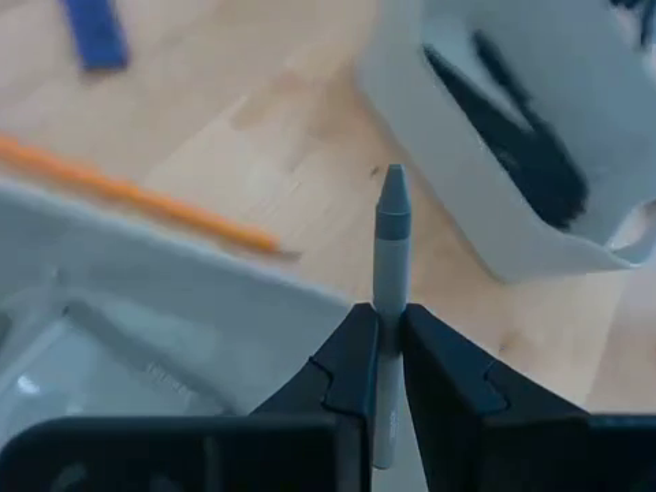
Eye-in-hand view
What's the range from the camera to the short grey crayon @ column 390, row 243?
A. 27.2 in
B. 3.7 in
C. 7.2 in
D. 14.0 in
B

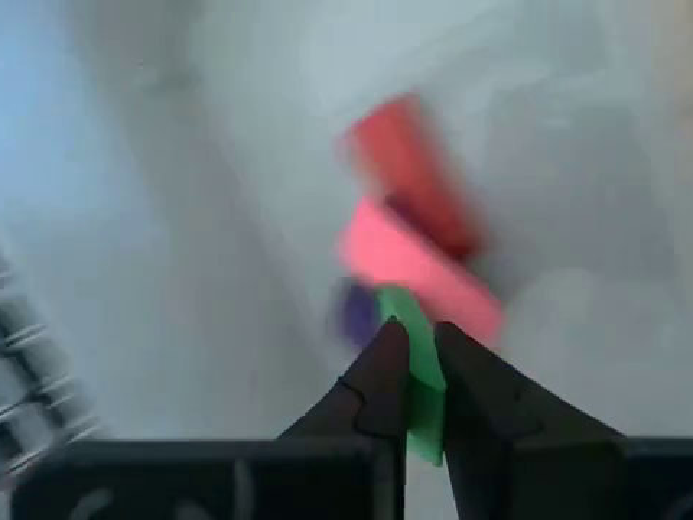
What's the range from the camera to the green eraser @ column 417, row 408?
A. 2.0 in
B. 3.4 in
B

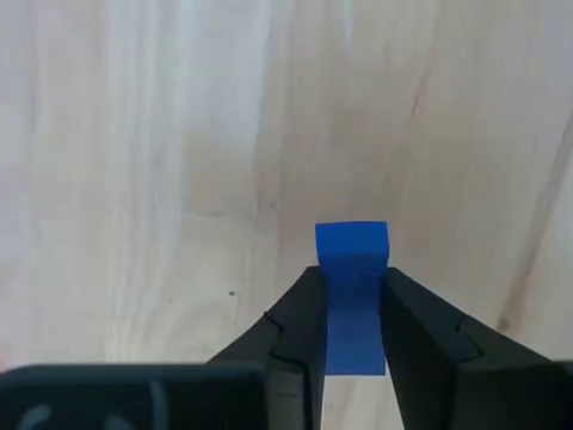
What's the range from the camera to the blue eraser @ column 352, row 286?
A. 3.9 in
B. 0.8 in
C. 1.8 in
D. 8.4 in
A

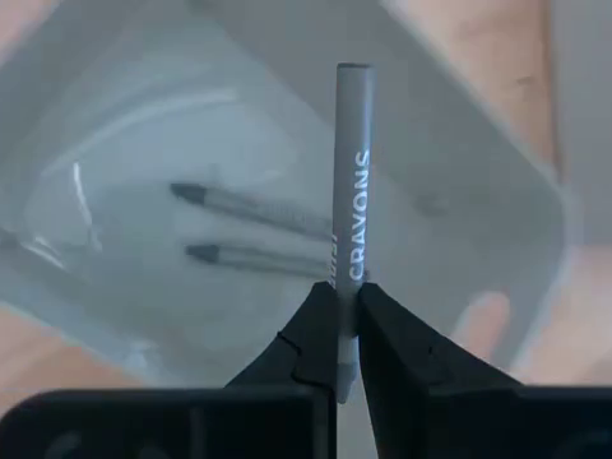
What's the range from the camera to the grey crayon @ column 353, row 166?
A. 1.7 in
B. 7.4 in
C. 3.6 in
C

